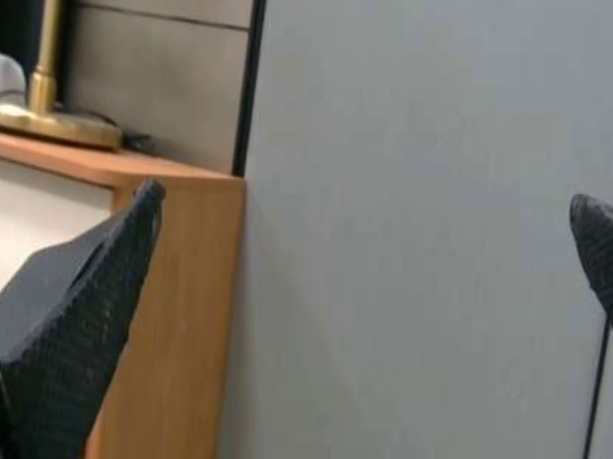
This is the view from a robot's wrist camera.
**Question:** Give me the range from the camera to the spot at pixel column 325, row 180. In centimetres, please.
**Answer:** Maybe 72.4 centimetres.

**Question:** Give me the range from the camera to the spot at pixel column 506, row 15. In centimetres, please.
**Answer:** Estimated at 63.2 centimetres.

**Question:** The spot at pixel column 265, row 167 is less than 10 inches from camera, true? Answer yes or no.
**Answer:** no

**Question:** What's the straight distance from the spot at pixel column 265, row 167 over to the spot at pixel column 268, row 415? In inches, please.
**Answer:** Around 11.6 inches.

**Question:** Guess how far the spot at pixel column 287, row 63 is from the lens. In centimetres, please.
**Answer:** That's 73.7 centimetres.

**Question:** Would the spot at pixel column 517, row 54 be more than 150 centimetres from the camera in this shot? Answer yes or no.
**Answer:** no

